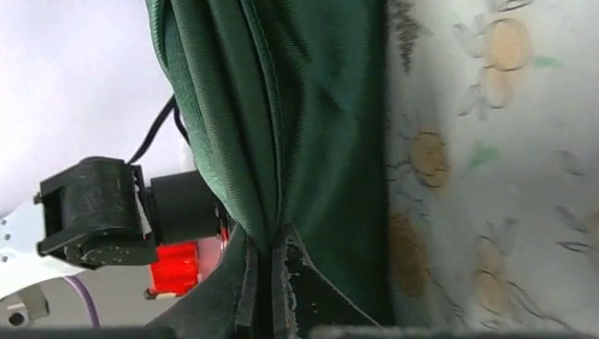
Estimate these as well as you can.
Q: What's the camera's distance to the spot at pixel 480,164?
A: Roughly 12.8 centimeters.
Q: What's the camera's distance to the spot at pixel 588,112?
A: Roughly 9.7 centimeters.
Q: What's the camera's distance to the spot at pixel 409,258?
A: Roughly 17.2 centimeters.
Q: What's the camera's distance to the spot at pixel 508,52?
A: Roughly 11.3 centimeters.
